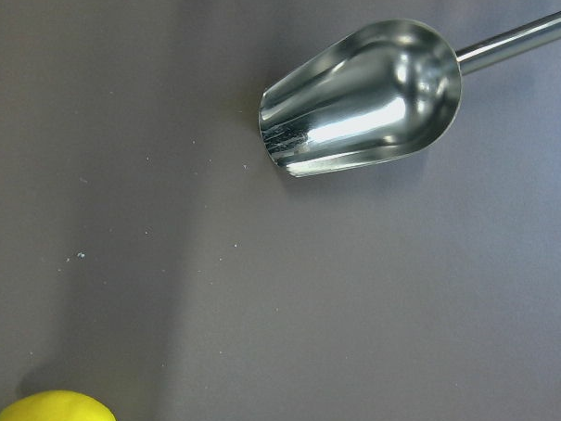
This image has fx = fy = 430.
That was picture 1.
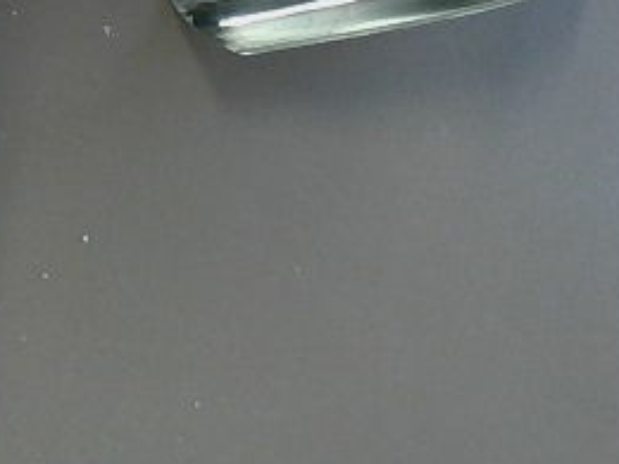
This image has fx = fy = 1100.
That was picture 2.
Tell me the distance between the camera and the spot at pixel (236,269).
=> In camera coordinates, the spot at pixel (236,269) has a depth of 340 mm.
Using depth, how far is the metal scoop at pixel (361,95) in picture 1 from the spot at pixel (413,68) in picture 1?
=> Going straight from the metal scoop at pixel (361,95) in picture 1 to the spot at pixel (413,68) in picture 1 covers 42 mm.
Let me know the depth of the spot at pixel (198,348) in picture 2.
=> The camera depth at the spot at pixel (198,348) in picture 2 is 341 mm.
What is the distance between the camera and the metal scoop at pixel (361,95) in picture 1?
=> The estimated depth of the metal scoop at pixel (361,95) in picture 1 from the camera is 318 mm.
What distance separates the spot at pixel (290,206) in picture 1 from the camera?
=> Relative to the camera, the spot at pixel (290,206) in picture 1 sits at a depth of 345 mm.
